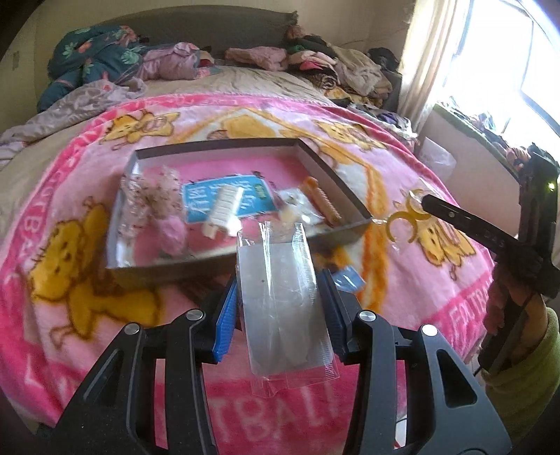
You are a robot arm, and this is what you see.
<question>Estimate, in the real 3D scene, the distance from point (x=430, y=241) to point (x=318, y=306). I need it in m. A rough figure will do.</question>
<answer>0.33 meters.</answer>
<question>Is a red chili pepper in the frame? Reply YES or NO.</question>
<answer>NO.</answer>
